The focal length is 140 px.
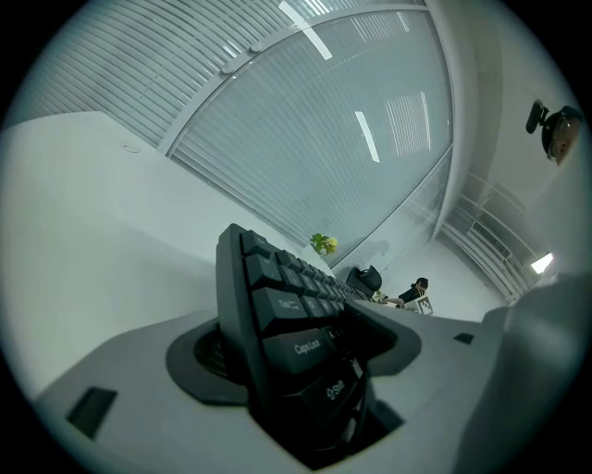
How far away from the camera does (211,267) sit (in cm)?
21.3

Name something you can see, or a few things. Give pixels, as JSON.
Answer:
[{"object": "keyboard", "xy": [277, 324]}]

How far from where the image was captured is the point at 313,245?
60.6 centimetres
